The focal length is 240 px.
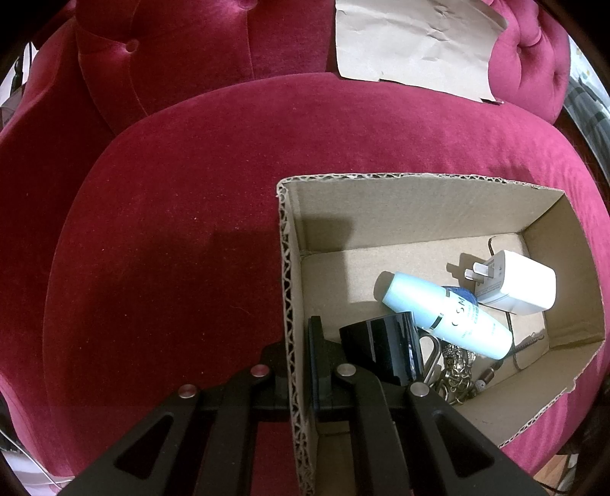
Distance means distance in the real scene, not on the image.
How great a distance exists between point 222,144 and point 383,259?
17.3cm

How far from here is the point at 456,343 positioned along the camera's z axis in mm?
103

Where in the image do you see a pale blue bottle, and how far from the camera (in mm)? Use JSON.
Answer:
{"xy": [442, 315], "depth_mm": 101}

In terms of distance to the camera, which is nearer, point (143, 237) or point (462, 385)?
point (462, 385)

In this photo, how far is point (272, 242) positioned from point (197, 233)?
0.184ft

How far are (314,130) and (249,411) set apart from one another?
0.211m

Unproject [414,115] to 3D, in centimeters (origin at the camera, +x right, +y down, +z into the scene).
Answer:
(12.3, -16.0, 19.6)

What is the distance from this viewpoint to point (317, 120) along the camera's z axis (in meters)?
0.194

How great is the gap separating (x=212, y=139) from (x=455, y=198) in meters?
0.211

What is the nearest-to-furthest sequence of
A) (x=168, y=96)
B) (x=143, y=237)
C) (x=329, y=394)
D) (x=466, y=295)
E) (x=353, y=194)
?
1. (x=329, y=394)
2. (x=353, y=194)
3. (x=466, y=295)
4. (x=143, y=237)
5. (x=168, y=96)

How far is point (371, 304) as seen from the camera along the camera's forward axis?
0.131m

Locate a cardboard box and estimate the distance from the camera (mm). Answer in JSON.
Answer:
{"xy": [419, 206], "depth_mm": 104}

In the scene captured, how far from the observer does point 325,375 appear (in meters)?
0.075

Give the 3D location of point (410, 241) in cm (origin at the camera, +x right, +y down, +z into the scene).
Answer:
(7.0, -1.4, 13.9)

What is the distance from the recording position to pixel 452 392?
0.104 metres

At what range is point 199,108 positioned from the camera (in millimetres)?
226

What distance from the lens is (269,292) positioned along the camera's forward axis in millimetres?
137

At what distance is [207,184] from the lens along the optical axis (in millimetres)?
172

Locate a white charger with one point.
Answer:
[519, 282]

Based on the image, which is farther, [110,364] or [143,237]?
[143,237]
